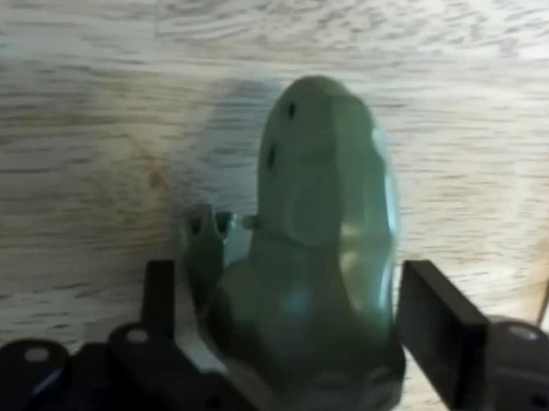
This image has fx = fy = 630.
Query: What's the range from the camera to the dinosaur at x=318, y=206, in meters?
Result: 0.135 meters
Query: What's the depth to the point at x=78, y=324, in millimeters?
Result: 164 millimeters
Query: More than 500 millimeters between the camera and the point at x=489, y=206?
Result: no
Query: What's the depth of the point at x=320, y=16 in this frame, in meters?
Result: 0.162 meters
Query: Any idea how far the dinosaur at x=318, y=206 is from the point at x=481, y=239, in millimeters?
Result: 96 millimeters
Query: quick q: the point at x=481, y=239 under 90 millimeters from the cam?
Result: no
